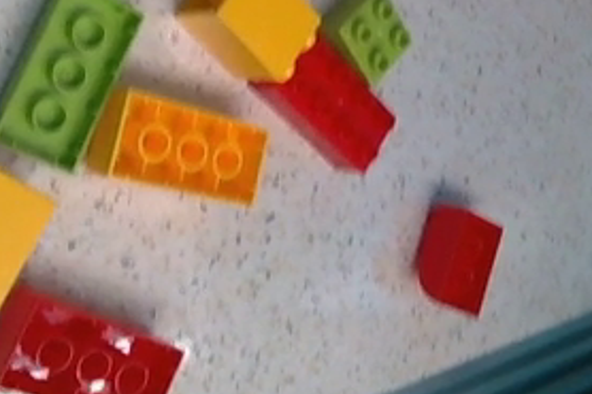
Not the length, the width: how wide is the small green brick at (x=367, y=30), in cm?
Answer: 3.6 cm.
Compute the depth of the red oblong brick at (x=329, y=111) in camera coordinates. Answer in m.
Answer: 0.346 m.
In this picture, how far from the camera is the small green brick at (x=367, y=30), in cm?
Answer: 35.7 cm.
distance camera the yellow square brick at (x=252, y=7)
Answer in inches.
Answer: 12.1 in.
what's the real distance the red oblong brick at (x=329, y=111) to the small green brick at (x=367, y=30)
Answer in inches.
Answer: 1.6 in.
